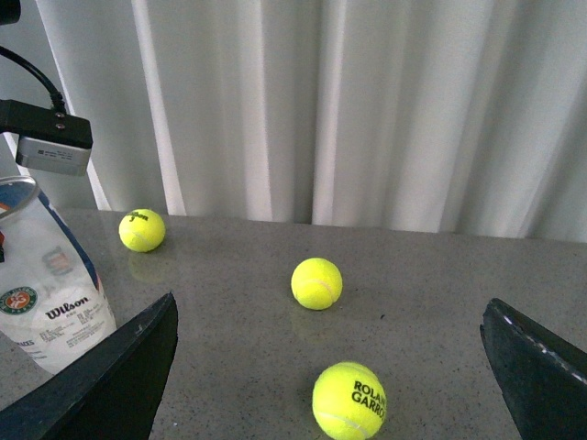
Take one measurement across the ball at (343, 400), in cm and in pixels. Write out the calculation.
Real size: about 6.5 cm
Endpoints: (313, 400), (385, 400)
Size in pixels = 385 - 313 = 72 px
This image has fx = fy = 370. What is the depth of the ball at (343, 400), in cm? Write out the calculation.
Distance from the camera = focal length * real size / size in pixels = 370 * 6.5 / 72 = 33.4 cm
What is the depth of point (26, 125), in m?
0.241
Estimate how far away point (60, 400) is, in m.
0.062
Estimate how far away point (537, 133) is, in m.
0.574
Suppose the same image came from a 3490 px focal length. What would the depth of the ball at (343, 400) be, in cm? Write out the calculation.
Distance from the camera = focal length * real size / size in pixels = 3490 * 6.5 / 72 = 315.1 cm
